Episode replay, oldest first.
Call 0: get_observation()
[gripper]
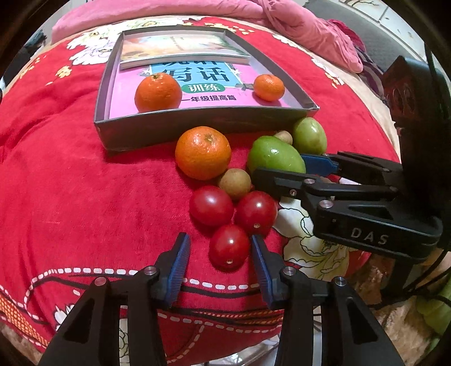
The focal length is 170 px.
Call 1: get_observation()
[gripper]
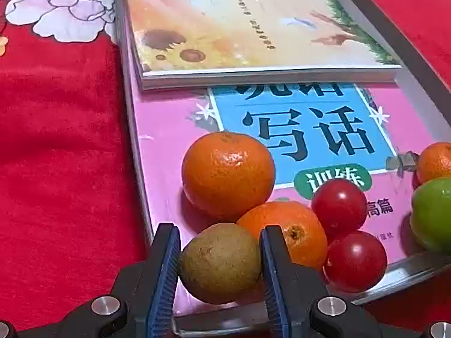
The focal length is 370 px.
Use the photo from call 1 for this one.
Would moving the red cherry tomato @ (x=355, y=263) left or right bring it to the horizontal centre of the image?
left

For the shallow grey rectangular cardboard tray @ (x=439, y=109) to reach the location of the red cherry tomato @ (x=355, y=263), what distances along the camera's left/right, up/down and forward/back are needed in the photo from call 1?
10.8cm left / 7.6cm down / 10.4cm back

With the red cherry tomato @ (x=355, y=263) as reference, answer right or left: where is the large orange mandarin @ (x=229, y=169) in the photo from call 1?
left

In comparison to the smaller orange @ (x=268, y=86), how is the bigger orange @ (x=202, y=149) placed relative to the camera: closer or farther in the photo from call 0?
closer

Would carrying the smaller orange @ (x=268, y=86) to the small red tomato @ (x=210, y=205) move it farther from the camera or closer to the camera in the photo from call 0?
closer

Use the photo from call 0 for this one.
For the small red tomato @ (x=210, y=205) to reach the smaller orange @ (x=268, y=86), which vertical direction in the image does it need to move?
up

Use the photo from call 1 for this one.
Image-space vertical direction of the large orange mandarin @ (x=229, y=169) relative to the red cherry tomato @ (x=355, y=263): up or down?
up

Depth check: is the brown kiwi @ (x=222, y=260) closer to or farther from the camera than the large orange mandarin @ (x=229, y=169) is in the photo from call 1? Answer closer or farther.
closer

